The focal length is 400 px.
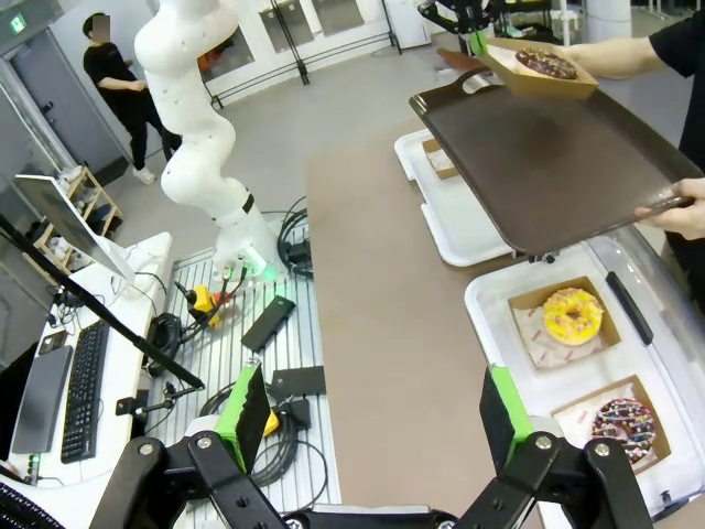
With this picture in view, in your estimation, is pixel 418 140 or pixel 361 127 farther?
pixel 361 127

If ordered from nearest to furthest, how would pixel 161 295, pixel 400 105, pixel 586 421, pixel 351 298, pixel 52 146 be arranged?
pixel 586 421, pixel 351 298, pixel 161 295, pixel 400 105, pixel 52 146

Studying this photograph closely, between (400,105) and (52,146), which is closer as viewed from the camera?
(400,105)

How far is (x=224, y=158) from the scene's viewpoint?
2.865 feet

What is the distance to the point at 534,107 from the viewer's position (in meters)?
0.522

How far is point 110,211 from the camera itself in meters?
3.150

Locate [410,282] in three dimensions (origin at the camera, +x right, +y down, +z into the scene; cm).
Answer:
(10.3, 1.7, 70.6)

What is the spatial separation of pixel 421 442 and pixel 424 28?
4.086 metres

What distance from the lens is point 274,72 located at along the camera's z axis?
3.933 meters

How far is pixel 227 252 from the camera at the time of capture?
999 mm

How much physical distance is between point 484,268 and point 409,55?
11.686 ft

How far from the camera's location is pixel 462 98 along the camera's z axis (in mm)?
594

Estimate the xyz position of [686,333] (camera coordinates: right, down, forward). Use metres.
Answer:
(0.516, 0.093, 0.455)

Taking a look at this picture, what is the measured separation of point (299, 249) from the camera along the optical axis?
3.376 ft

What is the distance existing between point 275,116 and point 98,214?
1874 mm

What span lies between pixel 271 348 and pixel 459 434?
0.511m

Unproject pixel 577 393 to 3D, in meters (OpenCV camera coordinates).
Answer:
(0.316, 0.169, 0.481)

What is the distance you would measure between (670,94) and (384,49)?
2.887 metres

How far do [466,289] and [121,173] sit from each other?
4.831 meters

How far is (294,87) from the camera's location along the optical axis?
3.773 meters

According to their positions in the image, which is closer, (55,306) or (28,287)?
(55,306)

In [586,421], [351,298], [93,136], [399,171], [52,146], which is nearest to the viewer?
[586,421]

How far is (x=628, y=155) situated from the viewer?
0.405 m
